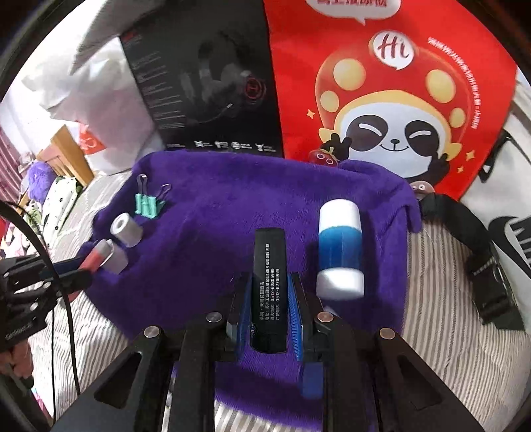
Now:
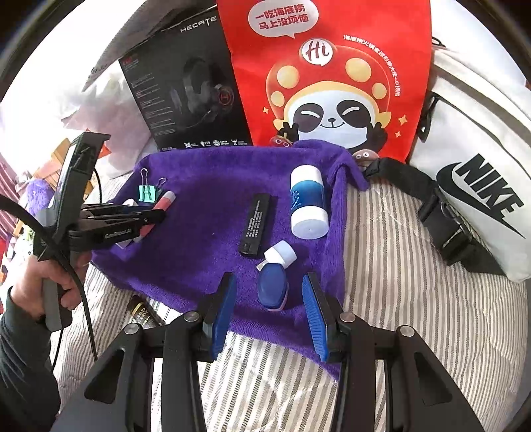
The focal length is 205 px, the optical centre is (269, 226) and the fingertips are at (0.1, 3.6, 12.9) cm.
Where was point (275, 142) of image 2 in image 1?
[316, 157]
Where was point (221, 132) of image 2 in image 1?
[244, 133]
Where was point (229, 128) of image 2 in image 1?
[255, 129]
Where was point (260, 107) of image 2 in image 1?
[303, 108]
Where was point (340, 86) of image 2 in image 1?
[414, 102]
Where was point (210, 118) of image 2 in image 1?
[231, 113]
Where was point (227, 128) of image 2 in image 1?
[252, 128]
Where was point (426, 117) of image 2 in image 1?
[492, 156]
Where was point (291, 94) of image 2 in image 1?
[349, 99]
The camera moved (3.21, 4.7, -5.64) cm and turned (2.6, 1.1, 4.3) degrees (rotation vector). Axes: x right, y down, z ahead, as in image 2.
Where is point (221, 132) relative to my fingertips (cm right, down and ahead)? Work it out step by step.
Same point in image 1: (244, 133)
Lens distortion: too large to triangulate
Depth by eye ≈ 29.4 cm
Right of the camera ≈ -7.6 cm
Down from the camera ≈ -14.8 cm
From the fingertips = (right, down, depth) - fingertips = (-7.6, -14.8, 29.4) - (0.1, 3.6, 12.9) = (-7.7, -18.4, 16.5) cm
Would closing now pinch that exact spot? no
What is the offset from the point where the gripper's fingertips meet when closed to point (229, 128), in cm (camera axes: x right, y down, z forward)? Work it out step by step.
Same point in image 1: (255, 129)
Lens distortion: too large to triangulate
Depth by eye ≈ 28.5 cm
Right of the camera ≈ -6.2 cm
Down from the camera ≈ -15.0 cm
From the fingertips = (right, down, depth) - fingertips = (-6.2, -15.0, 28.5) - (0.1, 3.6, 12.9) = (-6.3, -18.6, 15.6) cm
Would closing now pinch that exact spot? no
